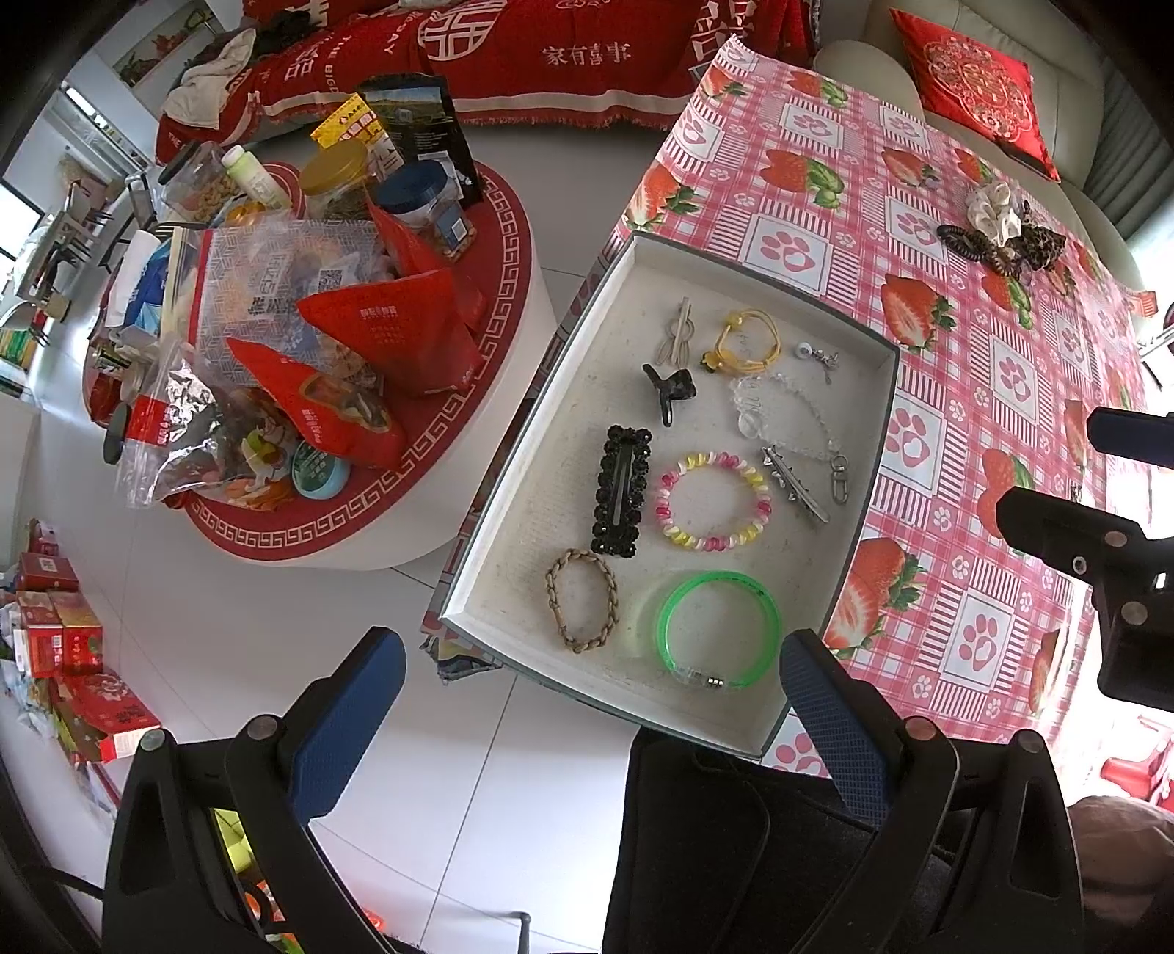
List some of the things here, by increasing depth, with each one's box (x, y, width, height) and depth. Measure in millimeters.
green bracelet: [656, 571, 125, 118], 252 mm
pink yellow beaded bracelet: [655, 451, 118, 100], 264 mm
silver hair clip: [762, 445, 68, 79], 267 mm
black beaded hair clip: [591, 425, 61, 133], 269 mm
black claw clip: [643, 363, 53, 64], 272 mm
yellow hair tie: [701, 308, 80, 68], 279 mm
white shallow box: [442, 236, 458, 521], 280 mm
silver hair clip: [656, 297, 39, 72], 287 mm
red snack bag: [367, 192, 121, 140], 367 mm
red snack bag: [297, 269, 188, 127], 383 mm
red snack bag: [227, 338, 179, 131], 393 mm

